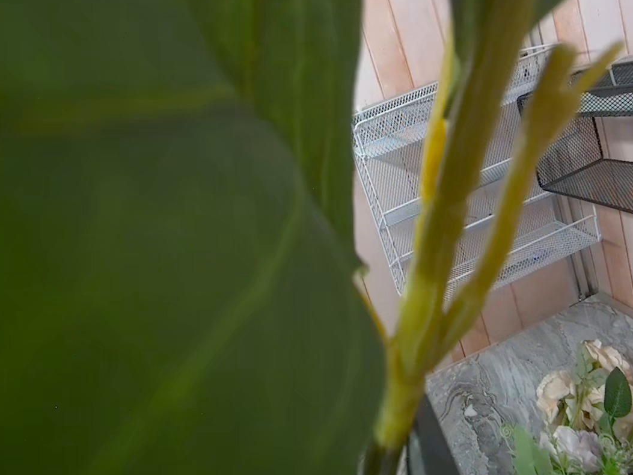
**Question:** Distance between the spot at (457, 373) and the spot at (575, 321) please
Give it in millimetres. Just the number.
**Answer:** 221

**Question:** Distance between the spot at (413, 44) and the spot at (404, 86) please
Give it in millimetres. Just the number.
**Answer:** 66

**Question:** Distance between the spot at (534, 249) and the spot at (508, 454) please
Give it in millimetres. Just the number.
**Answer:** 280

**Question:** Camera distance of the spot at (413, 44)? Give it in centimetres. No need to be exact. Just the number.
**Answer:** 62

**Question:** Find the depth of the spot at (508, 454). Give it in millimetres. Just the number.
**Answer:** 518

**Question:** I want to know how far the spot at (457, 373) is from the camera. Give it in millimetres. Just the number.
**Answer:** 680

